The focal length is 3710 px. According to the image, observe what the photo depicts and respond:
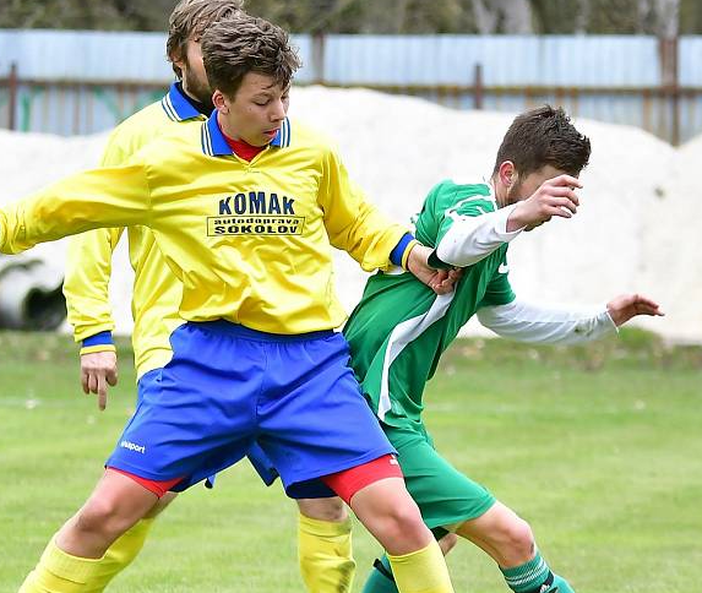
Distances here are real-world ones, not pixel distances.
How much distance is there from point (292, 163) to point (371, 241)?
0.51m

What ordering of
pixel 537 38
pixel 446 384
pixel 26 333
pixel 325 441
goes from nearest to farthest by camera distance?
pixel 325 441, pixel 446 384, pixel 26 333, pixel 537 38

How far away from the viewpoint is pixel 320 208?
11121 millimetres

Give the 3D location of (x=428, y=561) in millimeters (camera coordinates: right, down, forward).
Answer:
(223, 765, 10697)

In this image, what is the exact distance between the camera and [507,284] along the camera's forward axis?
11.8 metres

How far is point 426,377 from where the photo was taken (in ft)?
38.1

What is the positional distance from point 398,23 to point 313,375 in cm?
6169

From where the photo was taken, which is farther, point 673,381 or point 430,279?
point 673,381

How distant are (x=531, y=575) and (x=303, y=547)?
4.67 feet

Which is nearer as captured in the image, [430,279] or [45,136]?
[430,279]

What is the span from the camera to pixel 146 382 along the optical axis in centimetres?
1219

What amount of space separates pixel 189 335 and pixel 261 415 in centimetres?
40

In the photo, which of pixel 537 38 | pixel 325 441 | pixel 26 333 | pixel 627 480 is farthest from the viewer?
pixel 537 38

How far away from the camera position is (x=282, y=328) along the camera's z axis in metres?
10.7

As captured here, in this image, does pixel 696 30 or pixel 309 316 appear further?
pixel 696 30

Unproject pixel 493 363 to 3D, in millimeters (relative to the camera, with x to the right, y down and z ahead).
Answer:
(1606, 754, 41946)

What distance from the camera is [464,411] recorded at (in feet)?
107

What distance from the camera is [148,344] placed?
1261 cm

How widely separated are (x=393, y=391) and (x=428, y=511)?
1.50ft

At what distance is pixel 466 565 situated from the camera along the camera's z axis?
17944mm

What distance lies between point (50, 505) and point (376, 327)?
962 centimetres

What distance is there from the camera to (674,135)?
5664cm

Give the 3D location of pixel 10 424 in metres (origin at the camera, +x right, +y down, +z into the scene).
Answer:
(-2.67, 1.00, 29.03)
